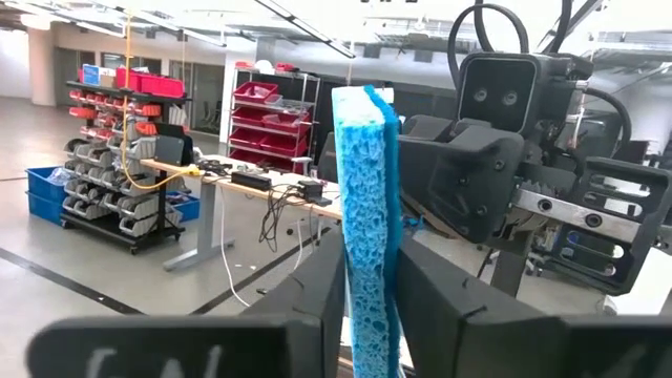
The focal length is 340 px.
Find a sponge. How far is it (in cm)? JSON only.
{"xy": [364, 119], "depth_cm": 8.4}
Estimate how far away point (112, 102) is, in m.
2.51
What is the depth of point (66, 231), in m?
2.82
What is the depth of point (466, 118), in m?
0.21
